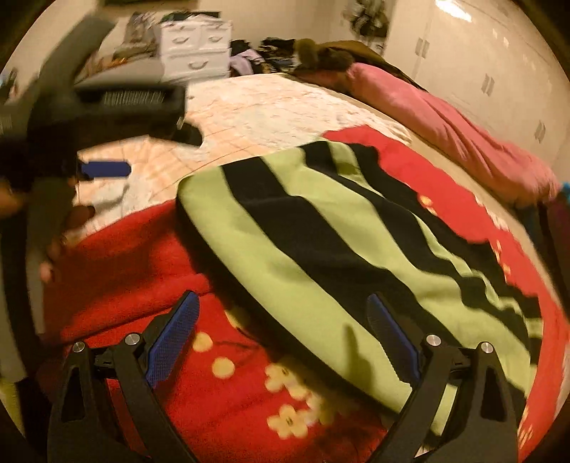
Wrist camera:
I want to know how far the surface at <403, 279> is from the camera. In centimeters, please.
13.1 cm
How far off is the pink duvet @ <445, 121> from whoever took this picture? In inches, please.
19.4 in
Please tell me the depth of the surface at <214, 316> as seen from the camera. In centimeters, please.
12.8 cm
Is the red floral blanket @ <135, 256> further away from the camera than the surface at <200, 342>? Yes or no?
Yes
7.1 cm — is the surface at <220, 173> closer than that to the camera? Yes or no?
No
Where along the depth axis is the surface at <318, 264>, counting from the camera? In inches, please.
5.7 in
